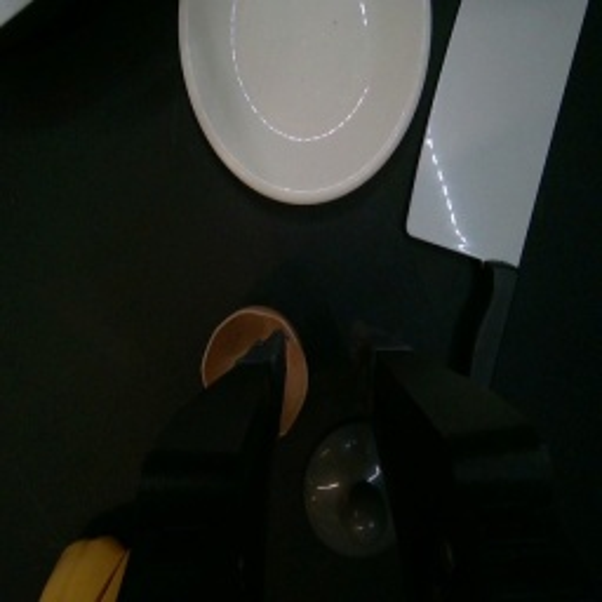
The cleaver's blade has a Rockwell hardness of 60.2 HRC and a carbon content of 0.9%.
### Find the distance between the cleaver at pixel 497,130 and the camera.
Roughly 16.1 centimeters.

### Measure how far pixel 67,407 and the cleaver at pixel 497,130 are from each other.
Roughly 22.7 centimeters.

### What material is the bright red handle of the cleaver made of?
The handle is black, not red.

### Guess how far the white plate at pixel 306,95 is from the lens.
Roughly 16.0 centimeters.

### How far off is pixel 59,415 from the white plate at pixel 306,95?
Roughly 16.7 centimeters.

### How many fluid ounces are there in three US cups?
24 US fluid ounces.

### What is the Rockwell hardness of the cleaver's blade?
The cleaver's blade has a Rockwell hardness of 60.2 HRC.

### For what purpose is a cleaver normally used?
Chopping food, such as meat or vegetables.

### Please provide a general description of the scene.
A pale plate and a cleaver lie on a dark surface in dim light. Nearer the camera, dark gripper fingers extend over a curved brownish object and a shiny, rounded, translucent object. Part of a yellow object is visible in the lower left corner.

